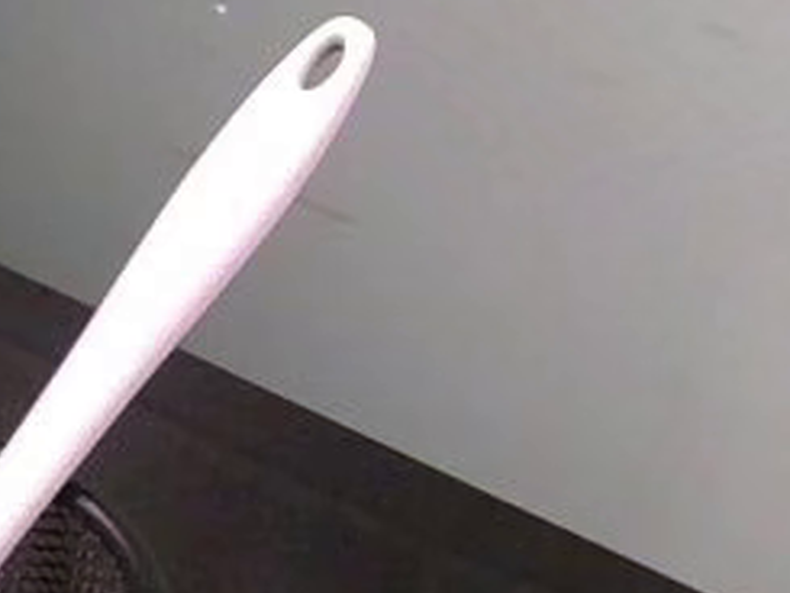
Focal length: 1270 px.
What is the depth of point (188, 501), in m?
0.384
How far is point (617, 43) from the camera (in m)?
0.677
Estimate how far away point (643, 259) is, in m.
0.715
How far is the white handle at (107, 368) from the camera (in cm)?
20.6
